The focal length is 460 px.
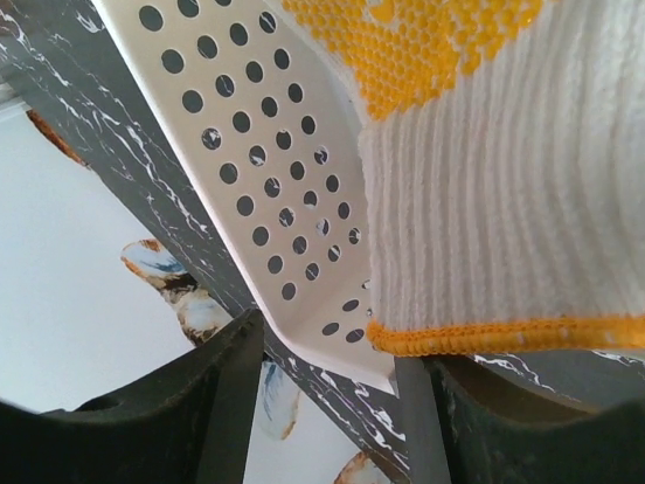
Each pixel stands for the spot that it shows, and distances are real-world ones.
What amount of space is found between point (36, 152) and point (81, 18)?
308 millimetres

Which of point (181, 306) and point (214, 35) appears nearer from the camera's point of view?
point (214, 35)

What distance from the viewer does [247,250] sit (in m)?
0.192

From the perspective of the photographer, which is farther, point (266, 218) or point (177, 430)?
point (266, 218)

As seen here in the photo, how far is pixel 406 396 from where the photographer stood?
11.4 centimetres

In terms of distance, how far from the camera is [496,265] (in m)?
0.091

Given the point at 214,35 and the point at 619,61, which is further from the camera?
the point at 214,35

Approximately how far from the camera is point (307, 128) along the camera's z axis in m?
0.208

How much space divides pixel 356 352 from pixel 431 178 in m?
0.102

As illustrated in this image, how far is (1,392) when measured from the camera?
0.446 meters

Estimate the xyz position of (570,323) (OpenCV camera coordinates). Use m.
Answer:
(0.045, 0.015, 0.082)

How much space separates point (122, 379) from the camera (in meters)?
0.487

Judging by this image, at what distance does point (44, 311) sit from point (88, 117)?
21.6 cm

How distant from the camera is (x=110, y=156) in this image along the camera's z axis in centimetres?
45.8

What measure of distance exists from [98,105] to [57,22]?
0.067 m

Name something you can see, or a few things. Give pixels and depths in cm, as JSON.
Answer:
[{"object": "cream-white glove", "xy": [526, 187], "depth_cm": 8.5}, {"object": "storage basket", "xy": [257, 152], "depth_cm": 19.2}]

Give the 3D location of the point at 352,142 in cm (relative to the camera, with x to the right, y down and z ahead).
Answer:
(1.5, -4.8, 22.4)

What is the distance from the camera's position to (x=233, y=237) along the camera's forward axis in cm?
18.8
